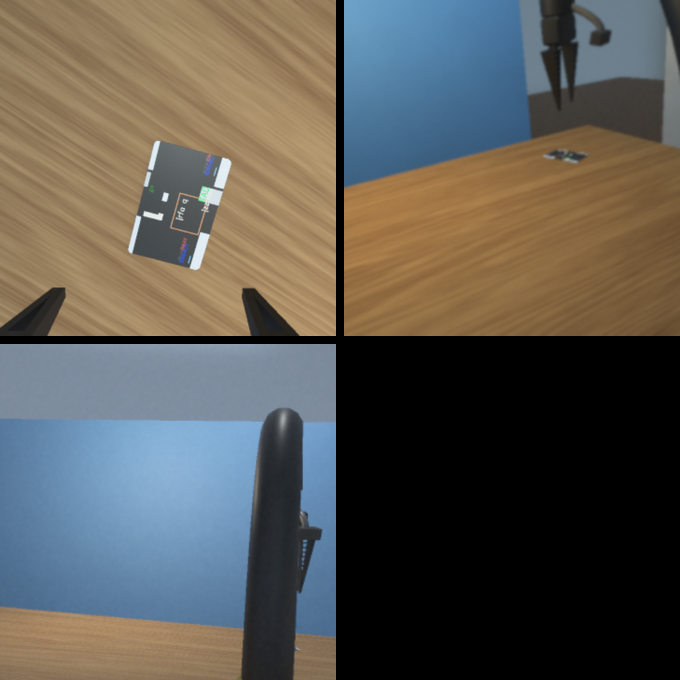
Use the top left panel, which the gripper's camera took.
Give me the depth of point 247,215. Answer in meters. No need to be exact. The distance between the lens and point 247,215 is 0.23 m.
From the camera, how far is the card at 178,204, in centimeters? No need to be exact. In this image, the depth of the card at 178,204 is roughly 24 cm.
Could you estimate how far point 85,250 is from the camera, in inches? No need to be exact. The depth of point 85,250 is 10 in.
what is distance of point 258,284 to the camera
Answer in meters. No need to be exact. Measured from the camera, point 258,284 is 0.24 m away.
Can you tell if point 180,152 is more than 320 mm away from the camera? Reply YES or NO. NO
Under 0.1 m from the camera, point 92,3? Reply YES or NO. NO
